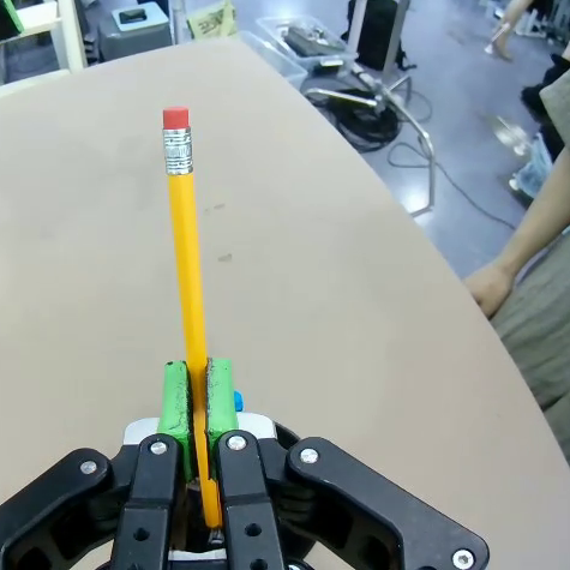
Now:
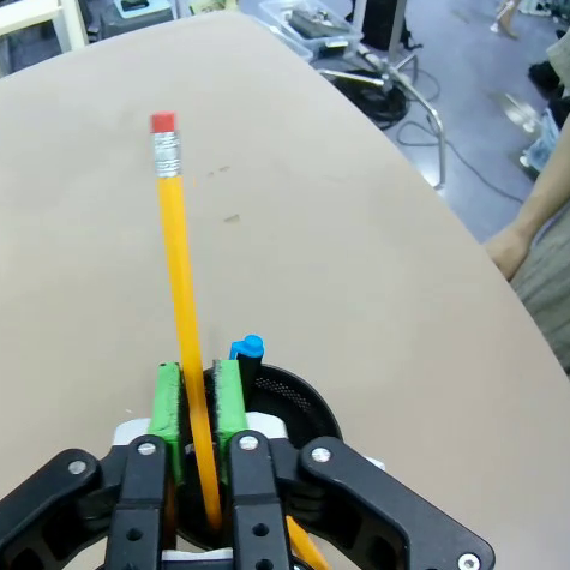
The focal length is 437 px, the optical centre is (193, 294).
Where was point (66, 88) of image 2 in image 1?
[65, 112]
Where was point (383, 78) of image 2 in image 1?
[376, 99]
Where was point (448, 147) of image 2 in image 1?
[438, 169]
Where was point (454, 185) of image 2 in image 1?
[442, 207]
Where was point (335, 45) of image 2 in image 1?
[330, 63]
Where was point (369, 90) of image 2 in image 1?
[361, 110]
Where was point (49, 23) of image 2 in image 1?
[47, 34]
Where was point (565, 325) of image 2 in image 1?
[544, 364]
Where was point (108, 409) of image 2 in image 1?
[104, 441]
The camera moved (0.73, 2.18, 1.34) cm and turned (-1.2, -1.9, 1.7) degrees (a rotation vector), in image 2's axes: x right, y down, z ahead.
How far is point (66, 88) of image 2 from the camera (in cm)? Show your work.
Match in image 1: (65, 112)
Lens distortion: too large to triangulate
Estimated depth ≈ 46.6 cm
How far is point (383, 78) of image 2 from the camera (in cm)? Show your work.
Match in image 1: (376, 99)
Lens distortion: too large to triangulate
Estimated depth ≈ 158.7 cm
